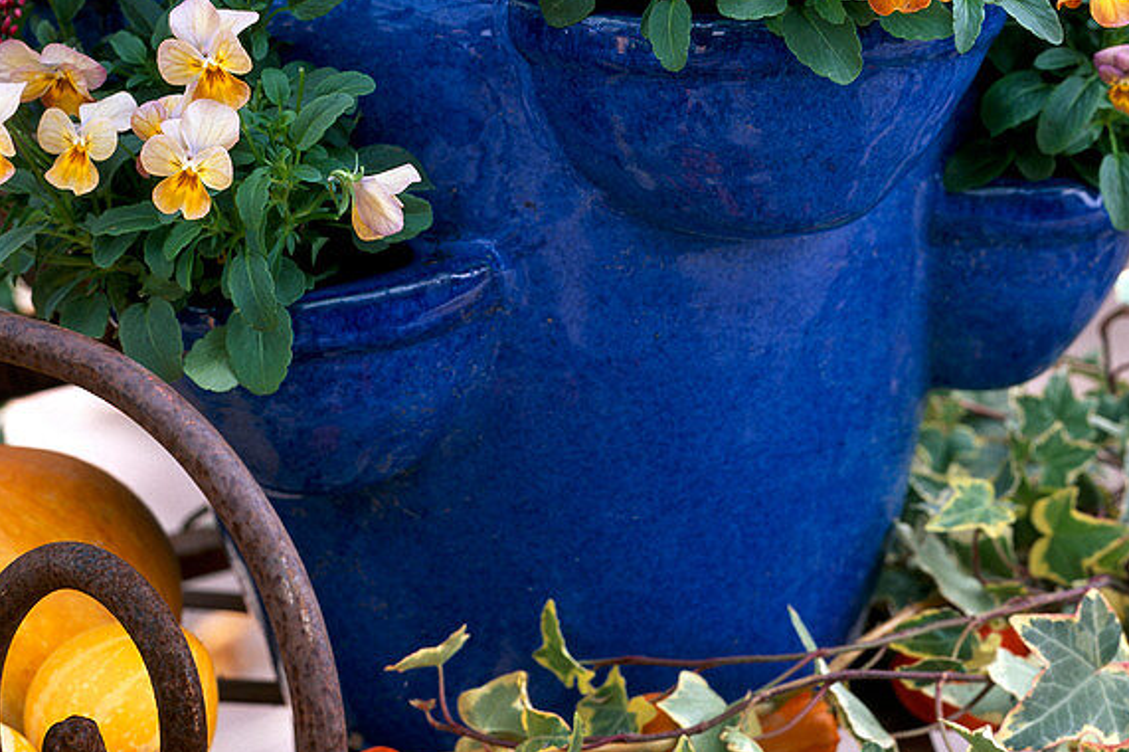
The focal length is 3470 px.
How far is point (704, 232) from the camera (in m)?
0.892
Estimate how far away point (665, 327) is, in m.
0.911
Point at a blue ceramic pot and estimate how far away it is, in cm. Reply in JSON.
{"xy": [619, 303], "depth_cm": 90.6}
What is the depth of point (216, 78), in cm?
85.9
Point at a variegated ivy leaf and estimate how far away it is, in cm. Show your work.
Location: (1080, 681)
Edges: (1048, 747), (1106, 602)
Size in pixels = sqrt((1106 - 1048)**2 + (747 - 602)**2) = 156 px
Actual size ~ 4.1 cm
Depth = focal length * actual size / size in pixels = 3470 * 4.1 / 156 = 91.2 cm
